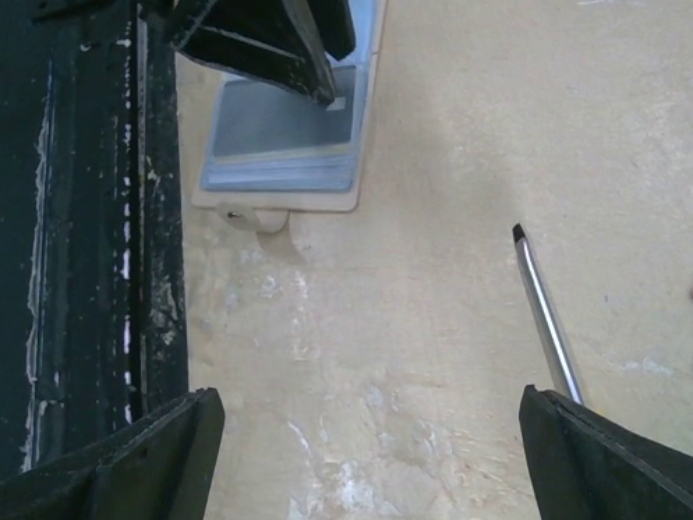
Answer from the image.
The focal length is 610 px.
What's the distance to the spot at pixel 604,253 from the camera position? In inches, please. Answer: 11.5
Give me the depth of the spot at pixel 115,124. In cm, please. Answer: 41.2
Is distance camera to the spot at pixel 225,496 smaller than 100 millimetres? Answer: No.
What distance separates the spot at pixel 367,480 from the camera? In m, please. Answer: 0.293
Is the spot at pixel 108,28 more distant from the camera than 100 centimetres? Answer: No.
